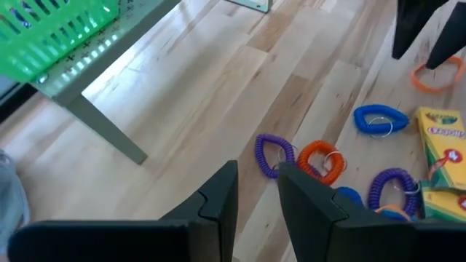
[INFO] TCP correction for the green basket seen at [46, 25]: Left 13.4 cm and up 6.9 cm.
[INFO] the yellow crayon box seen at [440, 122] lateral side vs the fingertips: Right.
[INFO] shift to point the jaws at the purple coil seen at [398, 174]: Right 15.6 cm and down 6.5 cm.
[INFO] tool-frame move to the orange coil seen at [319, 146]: Right 8.2 cm, down 4.7 cm and forward 14.2 cm.
